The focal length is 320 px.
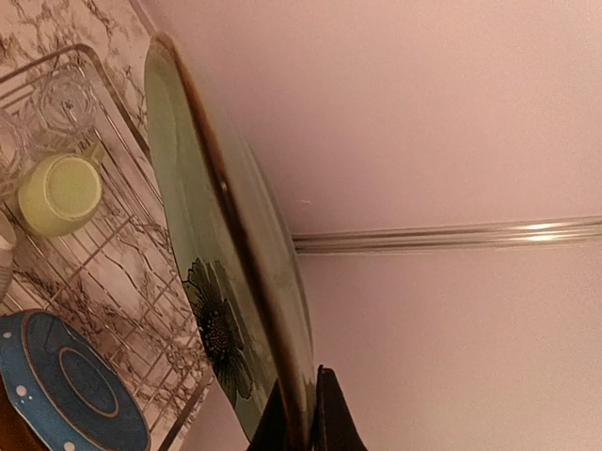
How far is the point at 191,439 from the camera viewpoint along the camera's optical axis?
45.2 cm

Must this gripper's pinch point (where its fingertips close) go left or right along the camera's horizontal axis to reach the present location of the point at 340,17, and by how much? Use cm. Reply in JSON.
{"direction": "right", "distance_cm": 6.0}

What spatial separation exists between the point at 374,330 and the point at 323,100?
1.249ft

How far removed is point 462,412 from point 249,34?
0.62m

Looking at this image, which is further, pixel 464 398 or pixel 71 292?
pixel 464 398

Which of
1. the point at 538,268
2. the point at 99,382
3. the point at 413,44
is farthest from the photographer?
the point at 538,268

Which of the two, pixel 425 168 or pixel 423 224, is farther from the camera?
pixel 423 224

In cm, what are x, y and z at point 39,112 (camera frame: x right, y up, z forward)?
(-22.5, 9.8, 21.3)

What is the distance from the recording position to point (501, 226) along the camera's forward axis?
20.00 inches

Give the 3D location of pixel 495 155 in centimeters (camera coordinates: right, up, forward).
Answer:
(31.1, 10.4, 42.7)

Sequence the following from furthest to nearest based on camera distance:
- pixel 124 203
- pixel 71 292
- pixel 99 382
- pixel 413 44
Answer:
pixel 124 203 > pixel 413 44 > pixel 71 292 > pixel 99 382

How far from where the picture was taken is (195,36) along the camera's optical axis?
44.5cm

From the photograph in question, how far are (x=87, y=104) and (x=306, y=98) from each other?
32.1cm

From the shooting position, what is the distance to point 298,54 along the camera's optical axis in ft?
1.40

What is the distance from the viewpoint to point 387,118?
0.46 meters

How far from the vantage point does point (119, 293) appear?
1.261 ft

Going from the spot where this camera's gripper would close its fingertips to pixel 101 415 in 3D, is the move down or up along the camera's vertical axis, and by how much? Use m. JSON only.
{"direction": "down", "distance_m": 0.112}

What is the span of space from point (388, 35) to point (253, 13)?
0.19 meters

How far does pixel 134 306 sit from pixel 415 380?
41.7 cm

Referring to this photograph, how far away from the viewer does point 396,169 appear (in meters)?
0.52

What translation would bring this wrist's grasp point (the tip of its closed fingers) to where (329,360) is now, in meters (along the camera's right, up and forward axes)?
(0.057, -0.176, 0.408)

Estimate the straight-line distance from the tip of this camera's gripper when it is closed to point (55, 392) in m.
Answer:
0.21

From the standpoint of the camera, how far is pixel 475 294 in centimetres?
47.3

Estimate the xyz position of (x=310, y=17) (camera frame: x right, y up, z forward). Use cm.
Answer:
(2.3, 27.9, 37.8)

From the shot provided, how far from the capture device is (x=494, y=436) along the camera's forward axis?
302 mm

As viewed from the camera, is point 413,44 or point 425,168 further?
point 425,168

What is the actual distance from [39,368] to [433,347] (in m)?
0.49
